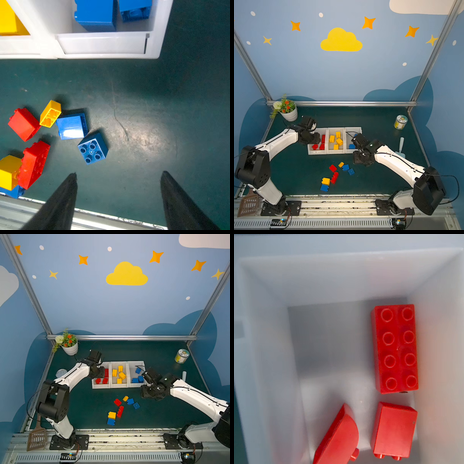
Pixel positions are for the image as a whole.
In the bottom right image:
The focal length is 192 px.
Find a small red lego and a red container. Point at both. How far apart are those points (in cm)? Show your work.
Small red lego: at (393, 431), depth ≈ 16.1 cm
Red container: at (342, 240), depth ≈ 8.7 cm
Offset across the image ≈ 11.0 cm
Depth offset = 16.1 - 8.7 = 7.4 cm
Total distance = √(offset across the image² + depth offset²) = √(11.0² + 7.4²) = 13.3 cm
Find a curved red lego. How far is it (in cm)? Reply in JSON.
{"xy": [336, 448], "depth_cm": 14.2}
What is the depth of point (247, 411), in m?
0.084
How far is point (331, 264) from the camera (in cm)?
9.4
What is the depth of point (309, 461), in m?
0.159
